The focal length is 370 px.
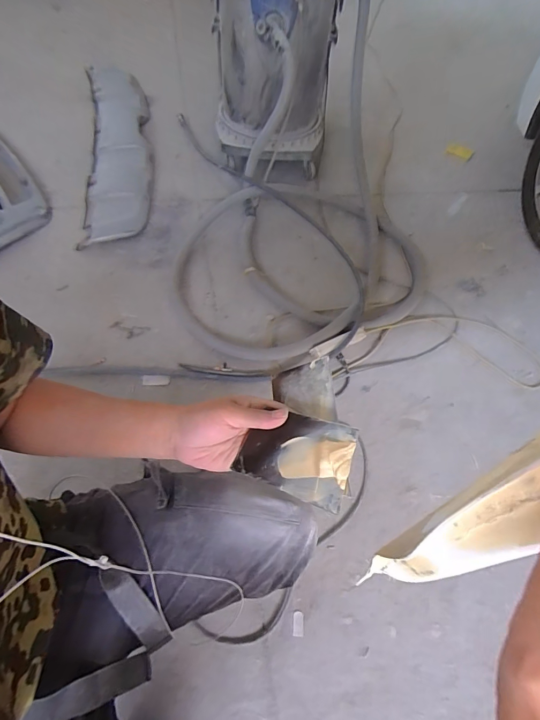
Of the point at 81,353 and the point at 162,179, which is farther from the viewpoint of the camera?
the point at 162,179

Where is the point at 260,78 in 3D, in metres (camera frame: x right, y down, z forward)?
(-0.032, -0.955, 1.268)

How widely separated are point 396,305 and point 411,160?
892mm

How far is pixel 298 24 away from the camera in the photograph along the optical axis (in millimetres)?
1006

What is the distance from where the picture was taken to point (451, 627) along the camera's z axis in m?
0.719

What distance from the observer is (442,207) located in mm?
1358

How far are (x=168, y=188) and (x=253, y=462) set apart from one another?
122.0 cm

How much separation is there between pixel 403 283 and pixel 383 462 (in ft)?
1.810

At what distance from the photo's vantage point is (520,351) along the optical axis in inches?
40.59

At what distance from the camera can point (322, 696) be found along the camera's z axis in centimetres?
66.2

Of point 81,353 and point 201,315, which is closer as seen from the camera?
point 81,353

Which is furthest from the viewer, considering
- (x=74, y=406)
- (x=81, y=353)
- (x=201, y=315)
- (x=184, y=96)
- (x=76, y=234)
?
(x=184, y=96)

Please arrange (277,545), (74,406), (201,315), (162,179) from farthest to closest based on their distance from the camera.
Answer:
(162,179)
(201,315)
(277,545)
(74,406)

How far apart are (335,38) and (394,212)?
1.898ft

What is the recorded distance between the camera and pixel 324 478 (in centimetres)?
33.2

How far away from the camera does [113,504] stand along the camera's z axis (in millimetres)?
508

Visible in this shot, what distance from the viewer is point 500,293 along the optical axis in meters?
1.152

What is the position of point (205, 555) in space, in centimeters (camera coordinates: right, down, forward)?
(-8.8, 26.9, 51.3)

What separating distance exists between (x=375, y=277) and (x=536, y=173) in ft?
2.177

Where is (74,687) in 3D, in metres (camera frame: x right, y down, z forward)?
(-0.202, 0.338, 0.385)

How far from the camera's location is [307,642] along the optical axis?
2.279 feet

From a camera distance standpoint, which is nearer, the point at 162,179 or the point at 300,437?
the point at 300,437

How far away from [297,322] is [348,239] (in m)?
0.357
